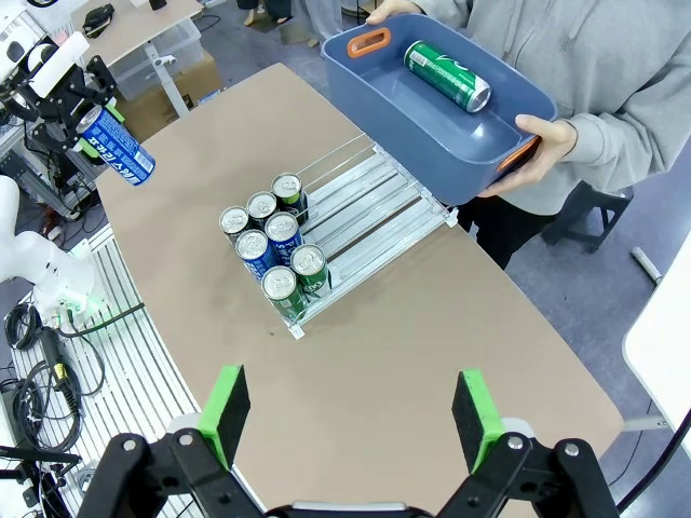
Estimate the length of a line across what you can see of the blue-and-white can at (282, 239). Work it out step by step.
Real size ≈ 4.7 cm
Edges: (272, 244), (300, 232)
Size in pixels = √((300 - 272)² + (244 - 232)²) = 30 px
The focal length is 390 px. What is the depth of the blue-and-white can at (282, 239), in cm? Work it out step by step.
Distance = focal length × real size / size in pixels = 390 × 4.7 / 30 = 61.1 cm
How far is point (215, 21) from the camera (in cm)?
250.3
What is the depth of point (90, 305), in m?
0.852
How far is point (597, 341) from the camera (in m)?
1.506
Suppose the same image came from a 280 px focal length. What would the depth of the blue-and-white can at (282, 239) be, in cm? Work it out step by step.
Distance = focal length × real size / size in pixels = 280 × 4.7 / 30 = 43.9 cm
